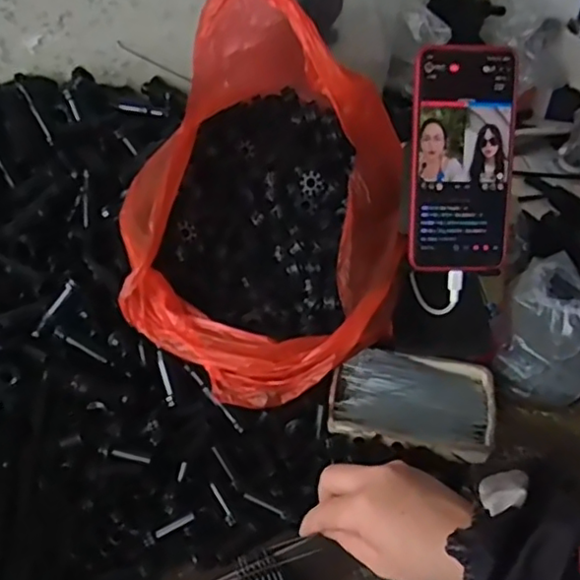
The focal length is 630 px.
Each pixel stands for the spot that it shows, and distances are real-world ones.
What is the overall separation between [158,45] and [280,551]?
0.54m

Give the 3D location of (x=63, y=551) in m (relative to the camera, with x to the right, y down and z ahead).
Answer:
(-0.145, 0.168, 0.393)

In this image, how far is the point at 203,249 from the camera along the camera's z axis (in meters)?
0.52

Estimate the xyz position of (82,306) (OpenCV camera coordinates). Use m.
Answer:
(-0.163, 0.014, 0.498)

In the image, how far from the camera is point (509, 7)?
74.4cm

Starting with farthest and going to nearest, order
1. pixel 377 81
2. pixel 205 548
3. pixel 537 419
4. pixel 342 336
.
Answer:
pixel 377 81 > pixel 537 419 > pixel 342 336 > pixel 205 548

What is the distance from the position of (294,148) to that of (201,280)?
14.0 cm

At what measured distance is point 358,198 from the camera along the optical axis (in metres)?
0.50

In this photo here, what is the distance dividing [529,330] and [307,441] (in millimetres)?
204

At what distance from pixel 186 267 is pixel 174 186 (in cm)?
6.4

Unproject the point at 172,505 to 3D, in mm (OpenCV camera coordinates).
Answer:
(-83, 153, 435)

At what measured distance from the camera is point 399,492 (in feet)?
1.18

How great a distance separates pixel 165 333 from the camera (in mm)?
467

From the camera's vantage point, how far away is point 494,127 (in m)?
0.48

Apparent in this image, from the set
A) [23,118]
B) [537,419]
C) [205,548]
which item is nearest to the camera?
[205,548]

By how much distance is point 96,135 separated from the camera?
625mm

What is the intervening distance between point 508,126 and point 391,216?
4.25 inches

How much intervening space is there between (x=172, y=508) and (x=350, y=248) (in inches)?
9.15

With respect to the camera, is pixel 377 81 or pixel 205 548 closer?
pixel 205 548

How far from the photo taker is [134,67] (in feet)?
2.33

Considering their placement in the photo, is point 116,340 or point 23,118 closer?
point 116,340

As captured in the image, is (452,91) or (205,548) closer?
(205,548)

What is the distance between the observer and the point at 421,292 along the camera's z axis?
54.2cm
